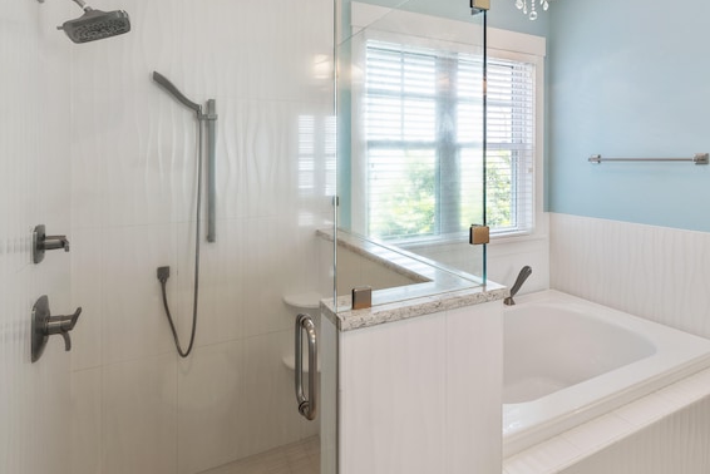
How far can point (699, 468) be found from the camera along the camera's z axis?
1538 mm

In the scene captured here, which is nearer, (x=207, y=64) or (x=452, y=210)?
(x=452, y=210)

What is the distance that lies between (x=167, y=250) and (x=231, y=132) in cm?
59

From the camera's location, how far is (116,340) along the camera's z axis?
69.4 inches

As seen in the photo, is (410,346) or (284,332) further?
(284,332)

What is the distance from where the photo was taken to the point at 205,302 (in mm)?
1914

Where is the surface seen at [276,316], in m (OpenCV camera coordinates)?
(-0.39, 0.39, 2.07)

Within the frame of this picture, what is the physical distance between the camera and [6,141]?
0.90 metres

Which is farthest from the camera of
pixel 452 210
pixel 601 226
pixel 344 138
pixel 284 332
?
pixel 601 226

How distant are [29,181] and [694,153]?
2732mm

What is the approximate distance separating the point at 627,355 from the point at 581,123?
56.1 inches

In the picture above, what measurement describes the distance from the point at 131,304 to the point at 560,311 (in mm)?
2351

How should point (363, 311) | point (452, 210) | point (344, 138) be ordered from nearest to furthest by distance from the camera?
point (363, 311)
point (452, 210)
point (344, 138)

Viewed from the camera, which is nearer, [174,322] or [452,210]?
[452,210]

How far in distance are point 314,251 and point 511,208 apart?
1.44 m

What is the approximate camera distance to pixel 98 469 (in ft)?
5.68

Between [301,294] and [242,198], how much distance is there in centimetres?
56

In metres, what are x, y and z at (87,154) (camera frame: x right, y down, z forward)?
(-1.04, -0.32, 1.65)

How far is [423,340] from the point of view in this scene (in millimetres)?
1011

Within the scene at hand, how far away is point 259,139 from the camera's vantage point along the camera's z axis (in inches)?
77.1

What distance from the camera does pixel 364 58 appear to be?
1.78m

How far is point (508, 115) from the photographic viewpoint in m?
2.68

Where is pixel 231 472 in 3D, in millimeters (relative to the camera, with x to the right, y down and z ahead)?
(-566, 1082, 1922)
